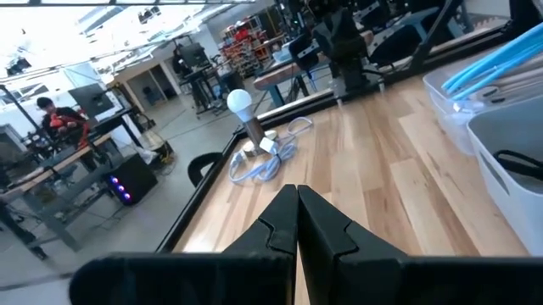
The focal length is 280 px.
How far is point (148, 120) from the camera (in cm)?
510.5
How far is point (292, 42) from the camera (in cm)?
55.4
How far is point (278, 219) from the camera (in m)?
0.07
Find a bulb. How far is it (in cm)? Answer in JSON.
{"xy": [238, 101], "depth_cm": 64.7}
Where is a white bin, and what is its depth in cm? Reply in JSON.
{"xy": [506, 128], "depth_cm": 27.3}
